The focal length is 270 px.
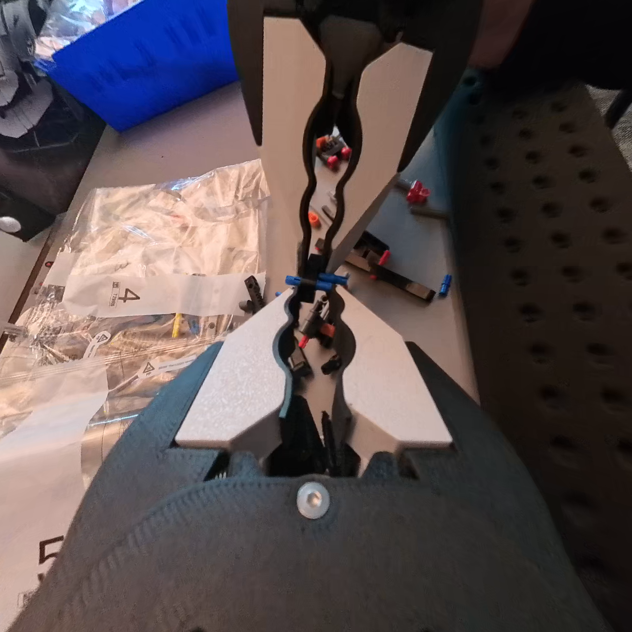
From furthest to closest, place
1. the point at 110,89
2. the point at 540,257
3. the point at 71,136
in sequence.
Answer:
the point at 71,136 → the point at 110,89 → the point at 540,257

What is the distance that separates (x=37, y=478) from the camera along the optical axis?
0.133m

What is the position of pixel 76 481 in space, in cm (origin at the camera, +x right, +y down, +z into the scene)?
(-12.4, 8.5, 13.7)

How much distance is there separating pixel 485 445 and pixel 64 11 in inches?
26.54

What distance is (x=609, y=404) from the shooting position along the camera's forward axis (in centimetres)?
12.0

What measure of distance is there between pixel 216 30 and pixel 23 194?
0.327 m

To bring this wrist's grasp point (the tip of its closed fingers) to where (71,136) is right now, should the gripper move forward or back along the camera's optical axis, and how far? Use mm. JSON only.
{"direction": "forward", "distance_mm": 258}

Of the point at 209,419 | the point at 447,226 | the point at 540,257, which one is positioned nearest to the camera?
the point at 209,419

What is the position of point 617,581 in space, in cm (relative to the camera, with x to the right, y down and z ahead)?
(11.6, 10.2, 10.2)

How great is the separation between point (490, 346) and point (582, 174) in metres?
0.124

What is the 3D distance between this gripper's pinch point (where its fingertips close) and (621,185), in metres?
0.185

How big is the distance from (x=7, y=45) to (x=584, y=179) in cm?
65.0

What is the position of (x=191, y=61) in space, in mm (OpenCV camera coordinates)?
(-162, -333, 346)

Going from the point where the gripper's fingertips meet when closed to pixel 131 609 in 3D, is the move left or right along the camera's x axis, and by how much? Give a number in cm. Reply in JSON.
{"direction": "left", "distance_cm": 2.6}

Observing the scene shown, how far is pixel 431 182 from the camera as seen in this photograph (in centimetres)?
21.6

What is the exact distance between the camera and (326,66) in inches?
4.04

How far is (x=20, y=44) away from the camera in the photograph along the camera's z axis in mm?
357

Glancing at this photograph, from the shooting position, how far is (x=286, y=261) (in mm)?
234

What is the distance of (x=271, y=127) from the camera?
0.111 metres

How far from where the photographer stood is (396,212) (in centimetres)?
21.6

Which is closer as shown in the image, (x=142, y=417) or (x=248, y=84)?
(x=142, y=417)

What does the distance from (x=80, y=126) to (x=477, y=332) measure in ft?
2.044

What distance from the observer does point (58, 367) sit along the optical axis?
0.572 ft

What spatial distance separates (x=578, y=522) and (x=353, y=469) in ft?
0.333

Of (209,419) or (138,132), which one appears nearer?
(209,419)

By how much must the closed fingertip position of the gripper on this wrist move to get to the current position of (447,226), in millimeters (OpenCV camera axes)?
(98, -52, 47)

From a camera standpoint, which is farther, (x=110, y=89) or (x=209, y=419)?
(x=110, y=89)
